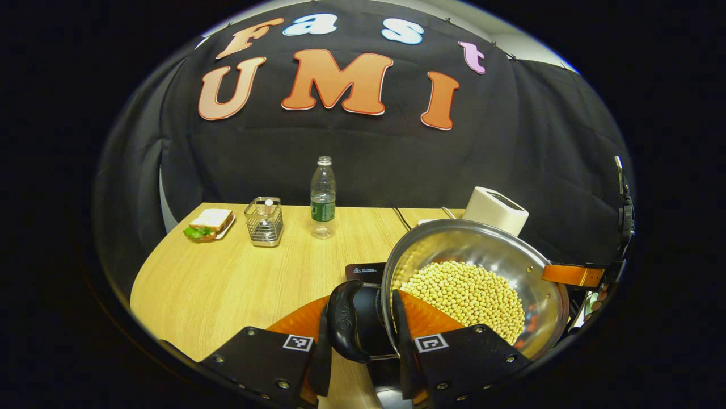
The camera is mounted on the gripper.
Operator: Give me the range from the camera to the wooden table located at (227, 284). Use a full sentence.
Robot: The range from the camera to the wooden table located at (227, 284) is 0.257 m.
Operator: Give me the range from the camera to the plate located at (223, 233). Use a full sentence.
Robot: The range from the camera to the plate located at (223, 233) is 0.385 m.
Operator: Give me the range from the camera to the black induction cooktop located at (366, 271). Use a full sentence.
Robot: The range from the camera to the black induction cooktop located at (366, 271) is 0.303 m.
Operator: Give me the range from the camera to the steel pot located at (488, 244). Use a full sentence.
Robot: The range from the camera to the steel pot located at (488, 244) is 0.233 m.
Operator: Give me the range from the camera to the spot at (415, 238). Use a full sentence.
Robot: The range from the camera to the spot at (415, 238) is 0.203 m.
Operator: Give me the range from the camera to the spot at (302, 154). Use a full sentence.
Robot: The range from the camera to the spot at (302, 154) is 0.612 m.
